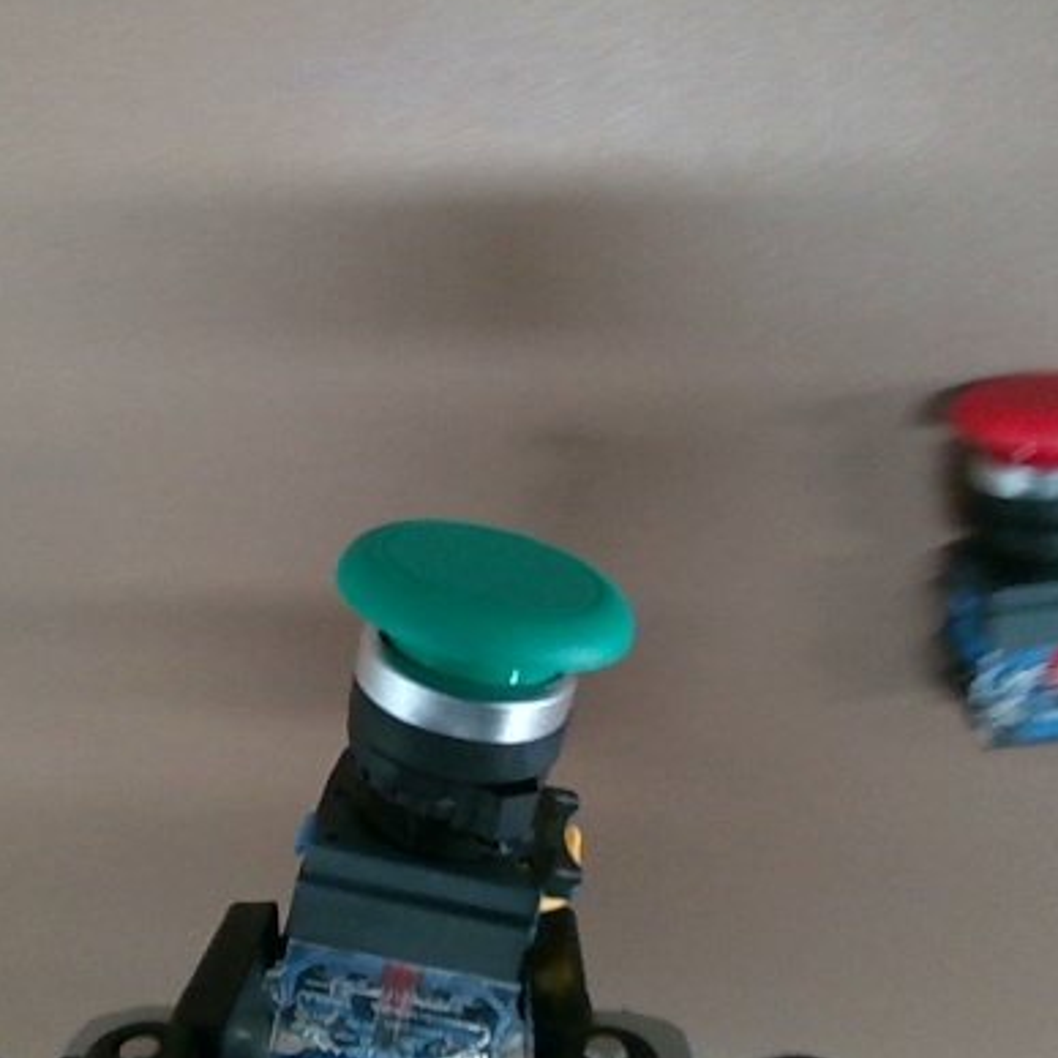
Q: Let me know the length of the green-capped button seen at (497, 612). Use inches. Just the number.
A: 1.5
